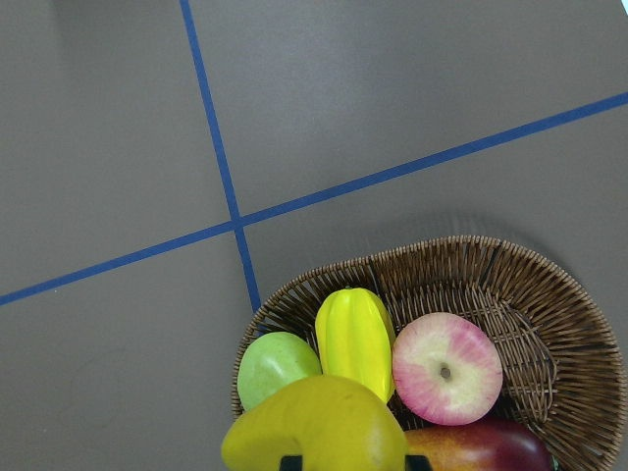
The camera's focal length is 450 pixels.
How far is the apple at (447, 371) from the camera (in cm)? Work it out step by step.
Actual size ≈ 8.0 cm
Edge pixels: (447, 313), (447, 424)
Apparent size = 424 − 313 = 111 px
Distance from the camera = focal length × actual size ÷ apparent size = 450 × 8.0 ÷ 111 = 32.4 cm
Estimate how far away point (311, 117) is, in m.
0.458
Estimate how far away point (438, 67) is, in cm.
43.5
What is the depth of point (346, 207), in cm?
44.0
